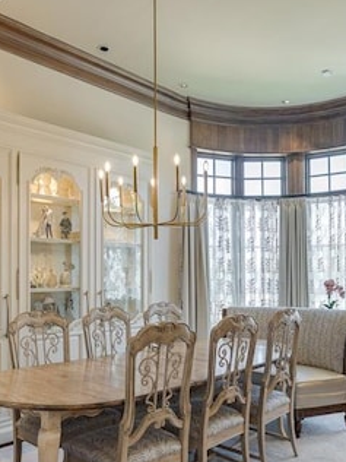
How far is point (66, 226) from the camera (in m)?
4.064
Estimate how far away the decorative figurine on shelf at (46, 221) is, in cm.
393.2
